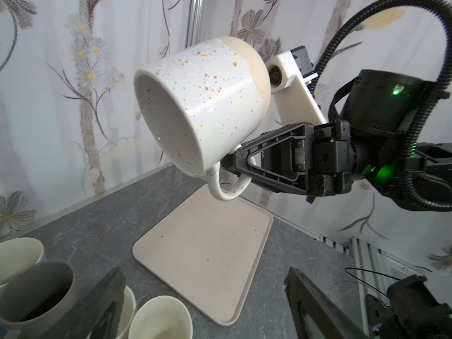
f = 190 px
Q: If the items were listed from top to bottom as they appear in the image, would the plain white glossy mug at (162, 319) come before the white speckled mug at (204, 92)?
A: No.
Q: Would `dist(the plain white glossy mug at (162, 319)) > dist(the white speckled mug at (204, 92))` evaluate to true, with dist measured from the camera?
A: Yes.
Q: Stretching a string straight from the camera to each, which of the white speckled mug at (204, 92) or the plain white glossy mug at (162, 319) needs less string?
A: The white speckled mug.
